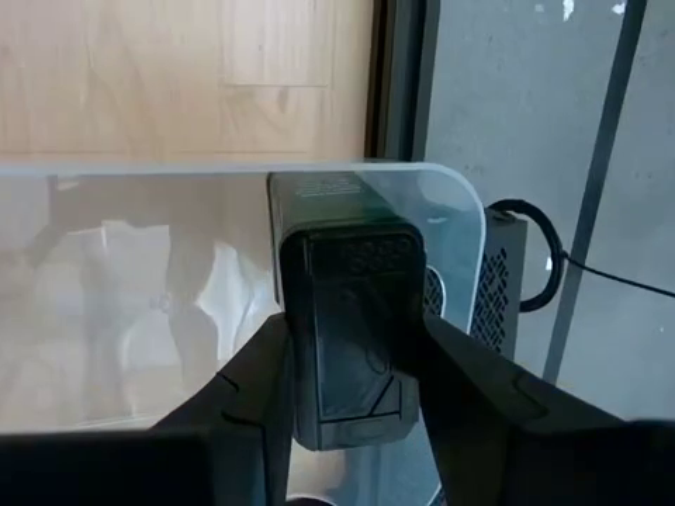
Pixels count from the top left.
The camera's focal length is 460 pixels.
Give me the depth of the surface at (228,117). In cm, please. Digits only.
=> 18.1
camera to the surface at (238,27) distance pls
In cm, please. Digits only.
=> 17.2
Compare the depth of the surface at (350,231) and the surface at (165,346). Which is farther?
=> surface at (165,346)
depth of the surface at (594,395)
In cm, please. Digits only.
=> 178.6
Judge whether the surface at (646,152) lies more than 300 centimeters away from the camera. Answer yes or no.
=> No
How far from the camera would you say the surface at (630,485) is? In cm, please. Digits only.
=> 4.5
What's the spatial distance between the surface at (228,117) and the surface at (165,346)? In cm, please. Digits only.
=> 10.5
